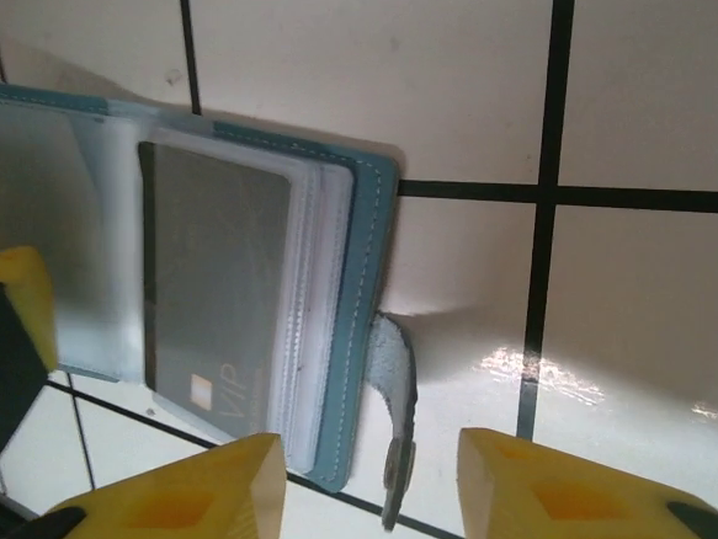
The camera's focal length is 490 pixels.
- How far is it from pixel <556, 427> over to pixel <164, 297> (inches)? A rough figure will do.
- 5 inches
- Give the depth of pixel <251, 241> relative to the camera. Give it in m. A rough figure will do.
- 0.14 metres
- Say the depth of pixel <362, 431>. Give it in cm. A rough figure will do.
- 14 centimetres
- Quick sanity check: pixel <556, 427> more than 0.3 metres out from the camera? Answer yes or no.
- no
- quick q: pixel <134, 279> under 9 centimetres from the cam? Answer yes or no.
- no
